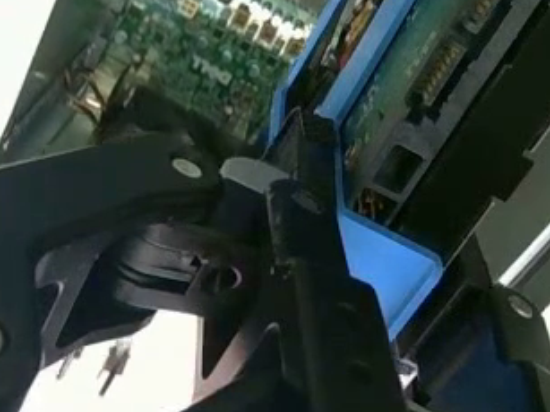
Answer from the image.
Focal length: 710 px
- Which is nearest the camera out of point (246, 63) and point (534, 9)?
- point (534, 9)
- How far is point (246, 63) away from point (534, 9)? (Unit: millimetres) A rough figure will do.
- approximately 342 mm
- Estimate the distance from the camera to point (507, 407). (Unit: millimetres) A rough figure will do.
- approximately 98 mm
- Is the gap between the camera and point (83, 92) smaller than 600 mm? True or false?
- true
